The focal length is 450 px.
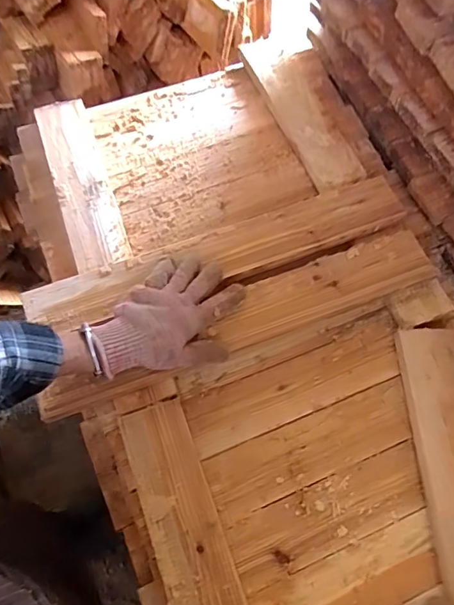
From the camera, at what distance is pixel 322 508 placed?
46.3 centimetres

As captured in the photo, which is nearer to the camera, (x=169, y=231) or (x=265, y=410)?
(x=265, y=410)

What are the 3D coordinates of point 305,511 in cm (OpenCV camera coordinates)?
(8.6, 22.9, 46.3)

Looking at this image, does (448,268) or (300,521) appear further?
(448,268)

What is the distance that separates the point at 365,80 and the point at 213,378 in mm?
517

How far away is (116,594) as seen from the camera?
107.4 centimetres

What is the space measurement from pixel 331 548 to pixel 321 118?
0.60 meters

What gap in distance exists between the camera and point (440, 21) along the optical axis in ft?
1.76

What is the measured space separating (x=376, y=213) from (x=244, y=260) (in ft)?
0.62

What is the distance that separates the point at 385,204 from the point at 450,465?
341 millimetres

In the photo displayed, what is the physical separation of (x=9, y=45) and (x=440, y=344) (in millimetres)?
792

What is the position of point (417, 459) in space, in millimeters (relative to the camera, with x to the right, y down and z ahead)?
(219, 181, 486)

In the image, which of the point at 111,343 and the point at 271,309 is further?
the point at 271,309

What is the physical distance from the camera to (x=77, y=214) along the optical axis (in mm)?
645

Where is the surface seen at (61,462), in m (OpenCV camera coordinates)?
(-0.450, 0.441, 1.214)

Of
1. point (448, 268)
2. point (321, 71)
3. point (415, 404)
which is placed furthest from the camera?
point (321, 71)

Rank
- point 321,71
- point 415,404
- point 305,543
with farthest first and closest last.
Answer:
point 321,71, point 415,404, point 305,543

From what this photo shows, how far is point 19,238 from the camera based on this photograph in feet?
3.33

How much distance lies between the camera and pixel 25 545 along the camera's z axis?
567 millimetres

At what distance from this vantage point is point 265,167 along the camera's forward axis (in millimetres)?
703

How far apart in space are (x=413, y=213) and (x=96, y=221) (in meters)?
0.44

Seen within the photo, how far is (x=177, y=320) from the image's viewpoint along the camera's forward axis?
1.630 feet

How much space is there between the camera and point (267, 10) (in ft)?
3.10
